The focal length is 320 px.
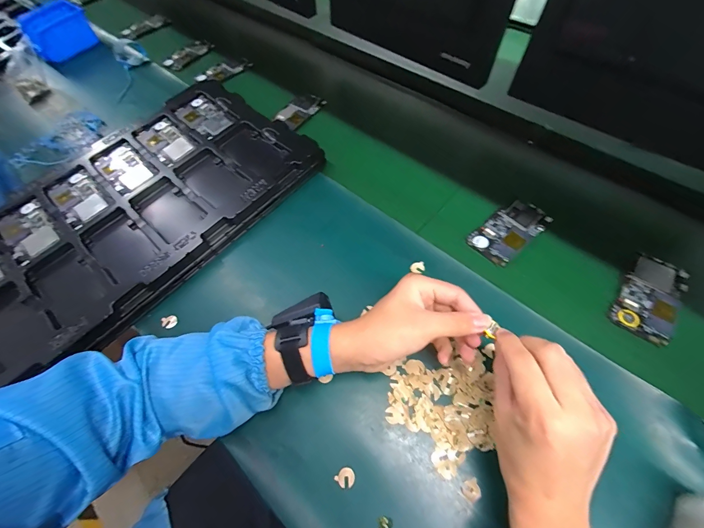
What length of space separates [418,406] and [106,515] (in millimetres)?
1160

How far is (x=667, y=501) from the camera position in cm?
30.3

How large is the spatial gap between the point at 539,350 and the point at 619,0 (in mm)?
420

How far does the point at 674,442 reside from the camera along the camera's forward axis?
12.83 inches

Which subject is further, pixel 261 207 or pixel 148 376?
pixel 261 207

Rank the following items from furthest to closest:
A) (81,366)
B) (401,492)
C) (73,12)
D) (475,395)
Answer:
(73,12) → (475,395) → (401,492) → (81,366)

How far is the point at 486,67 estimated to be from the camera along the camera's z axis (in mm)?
546

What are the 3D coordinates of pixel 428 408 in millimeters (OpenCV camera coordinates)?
(85, 160, 355)

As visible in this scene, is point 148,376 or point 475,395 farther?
point 475,395

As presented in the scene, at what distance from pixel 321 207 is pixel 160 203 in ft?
0.865

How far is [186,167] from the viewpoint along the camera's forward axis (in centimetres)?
53.6

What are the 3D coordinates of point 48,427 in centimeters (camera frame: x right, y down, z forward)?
(-23.5, 12.6, 24.6)

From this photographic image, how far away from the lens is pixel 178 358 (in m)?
0.326

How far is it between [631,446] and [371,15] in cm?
78.8

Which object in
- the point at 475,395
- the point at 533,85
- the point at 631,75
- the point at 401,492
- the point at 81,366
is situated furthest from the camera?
the point at 533,85

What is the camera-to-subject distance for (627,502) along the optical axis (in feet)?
1.021

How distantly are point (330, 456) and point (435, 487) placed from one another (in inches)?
4.41

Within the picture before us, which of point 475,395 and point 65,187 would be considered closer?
point 475,395

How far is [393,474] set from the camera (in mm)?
332

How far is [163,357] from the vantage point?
327 millimetres

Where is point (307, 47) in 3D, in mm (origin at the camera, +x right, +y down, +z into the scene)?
(-108, -520, 769)

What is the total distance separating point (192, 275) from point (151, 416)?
20.3 cm

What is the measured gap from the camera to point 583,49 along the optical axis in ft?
1.370
